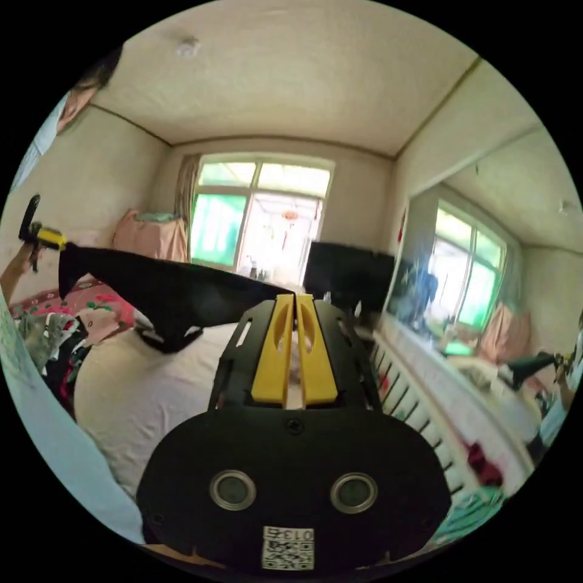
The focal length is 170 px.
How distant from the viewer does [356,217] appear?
5.632 ft

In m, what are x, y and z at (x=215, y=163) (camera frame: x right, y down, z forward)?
(-1.123, -1.942, 1.882)

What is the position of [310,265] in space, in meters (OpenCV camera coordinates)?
(0.188, -0.325, 1.776)

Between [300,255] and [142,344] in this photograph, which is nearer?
[142,344]

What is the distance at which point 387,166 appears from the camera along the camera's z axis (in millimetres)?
1543

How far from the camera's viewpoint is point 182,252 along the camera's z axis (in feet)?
6.304

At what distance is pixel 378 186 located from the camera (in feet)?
5.294

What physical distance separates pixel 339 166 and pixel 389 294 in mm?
1568

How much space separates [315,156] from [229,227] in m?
1.430

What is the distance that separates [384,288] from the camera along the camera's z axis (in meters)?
1.477

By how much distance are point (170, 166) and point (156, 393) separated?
3051 millimetres

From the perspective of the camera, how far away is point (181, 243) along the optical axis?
6.200ft

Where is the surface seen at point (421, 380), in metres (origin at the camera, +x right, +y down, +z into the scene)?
(0.730, 0.475, 0.726)

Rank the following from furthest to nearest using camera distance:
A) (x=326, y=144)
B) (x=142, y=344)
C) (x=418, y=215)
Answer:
(x=326, y=144) > (x=418, y=215) > (x=142, y=344)

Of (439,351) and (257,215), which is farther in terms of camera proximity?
(257,215)

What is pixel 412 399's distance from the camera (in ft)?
2.287

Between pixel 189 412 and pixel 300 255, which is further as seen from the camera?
pixel 300 255

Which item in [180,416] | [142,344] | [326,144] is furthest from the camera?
[326,144]

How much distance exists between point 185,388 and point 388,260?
174.5 cm

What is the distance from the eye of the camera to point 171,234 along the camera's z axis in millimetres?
1732

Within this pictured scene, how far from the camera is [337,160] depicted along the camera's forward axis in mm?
1618

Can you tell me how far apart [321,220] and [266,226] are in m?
0.741

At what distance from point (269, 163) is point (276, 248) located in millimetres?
1179
